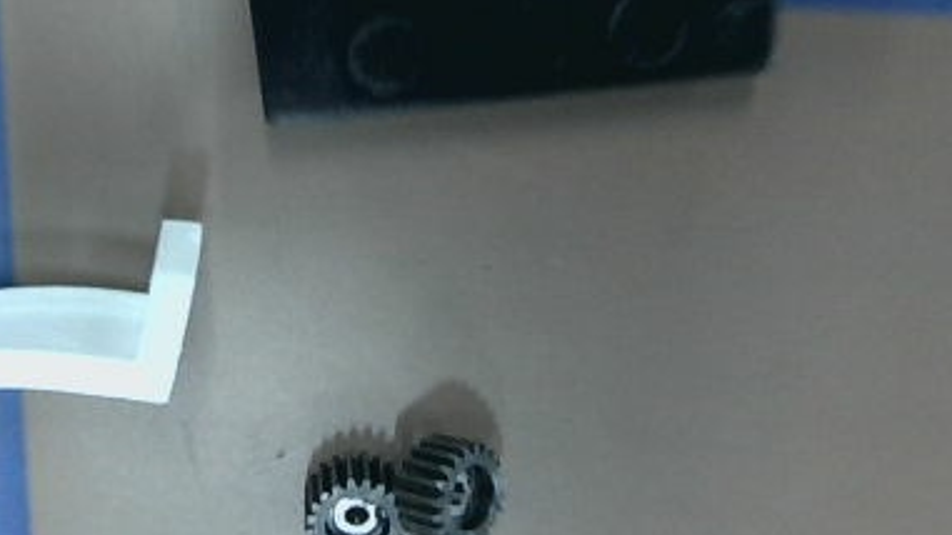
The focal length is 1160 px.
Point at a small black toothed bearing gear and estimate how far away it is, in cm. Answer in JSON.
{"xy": [446, 483], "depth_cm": 22.6}
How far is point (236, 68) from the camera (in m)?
0.207
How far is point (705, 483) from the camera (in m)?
0.244
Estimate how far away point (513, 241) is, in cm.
22.2
